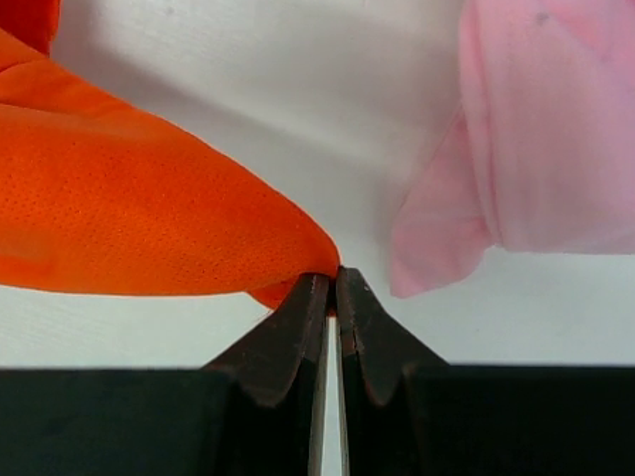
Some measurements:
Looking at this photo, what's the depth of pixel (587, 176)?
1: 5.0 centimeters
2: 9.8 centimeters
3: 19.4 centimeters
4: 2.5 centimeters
3

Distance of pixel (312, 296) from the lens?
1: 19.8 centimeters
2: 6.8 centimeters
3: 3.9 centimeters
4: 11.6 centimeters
4

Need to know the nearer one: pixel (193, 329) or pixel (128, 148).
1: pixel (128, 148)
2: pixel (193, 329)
1

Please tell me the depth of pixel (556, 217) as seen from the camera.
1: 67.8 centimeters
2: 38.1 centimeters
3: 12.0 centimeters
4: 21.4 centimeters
4

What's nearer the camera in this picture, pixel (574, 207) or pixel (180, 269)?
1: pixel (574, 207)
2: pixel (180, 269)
2

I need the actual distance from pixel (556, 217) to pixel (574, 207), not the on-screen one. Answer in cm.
1.0 centimeters

